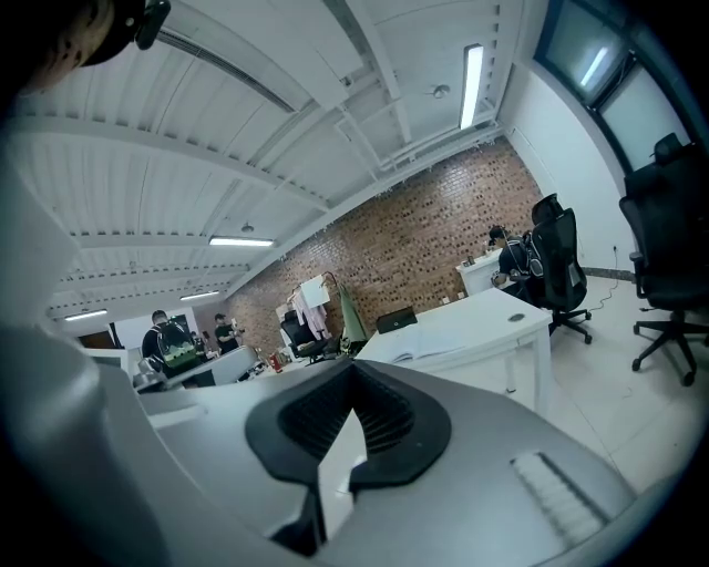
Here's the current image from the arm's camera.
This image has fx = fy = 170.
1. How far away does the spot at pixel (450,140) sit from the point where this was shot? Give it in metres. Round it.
2.01 metres
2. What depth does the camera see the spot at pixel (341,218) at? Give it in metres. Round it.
3.01 metres
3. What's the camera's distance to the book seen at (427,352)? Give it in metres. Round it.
0.54 metres
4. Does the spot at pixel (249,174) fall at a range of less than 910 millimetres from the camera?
Nope
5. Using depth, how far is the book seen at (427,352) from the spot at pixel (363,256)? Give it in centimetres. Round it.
244 centimetres
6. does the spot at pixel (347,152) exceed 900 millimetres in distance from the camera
Yep
